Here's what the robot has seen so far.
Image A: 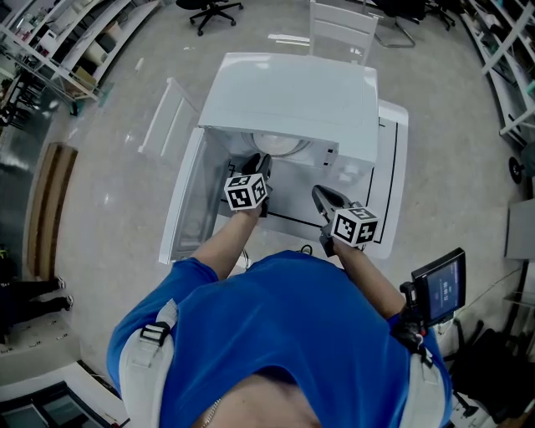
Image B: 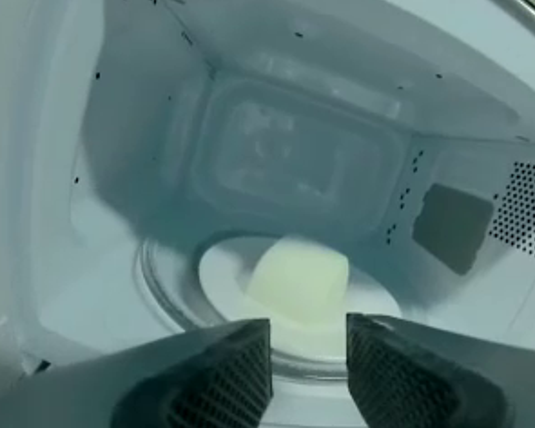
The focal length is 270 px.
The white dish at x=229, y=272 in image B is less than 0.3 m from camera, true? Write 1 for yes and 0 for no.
1
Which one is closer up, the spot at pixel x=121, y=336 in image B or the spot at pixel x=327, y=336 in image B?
the spot at pixel x=121, y=336 in image B
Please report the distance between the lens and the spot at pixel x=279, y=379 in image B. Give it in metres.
Looks like 0.134 m.
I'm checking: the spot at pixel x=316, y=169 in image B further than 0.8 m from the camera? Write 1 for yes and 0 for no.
0
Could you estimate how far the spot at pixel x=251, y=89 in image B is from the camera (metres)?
Roughly 0.317 m.
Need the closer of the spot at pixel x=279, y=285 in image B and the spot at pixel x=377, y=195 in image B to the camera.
It looks like the spot at pixel x=279, y=285 in image B is nearer.
